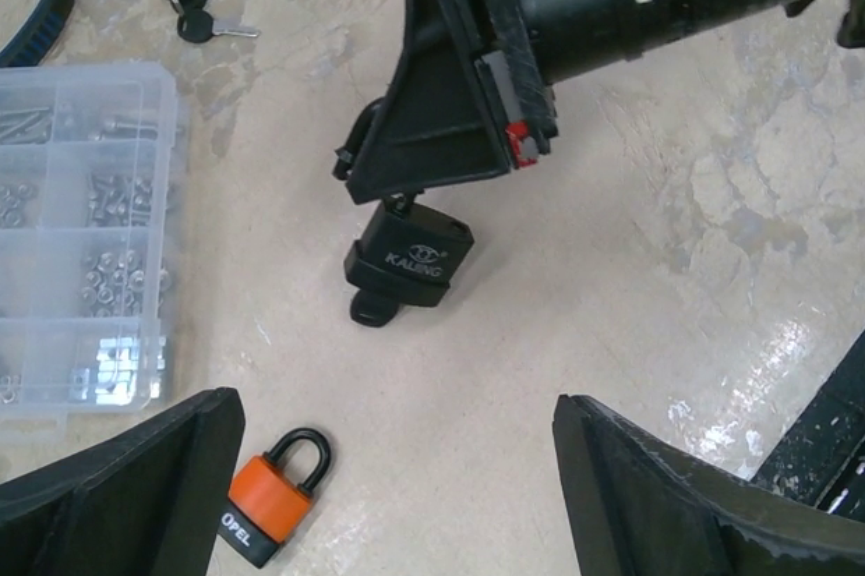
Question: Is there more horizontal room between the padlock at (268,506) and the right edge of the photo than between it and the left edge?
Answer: yes

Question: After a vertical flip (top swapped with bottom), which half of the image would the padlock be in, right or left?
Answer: left

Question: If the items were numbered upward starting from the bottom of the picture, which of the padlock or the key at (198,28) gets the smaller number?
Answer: the padlock

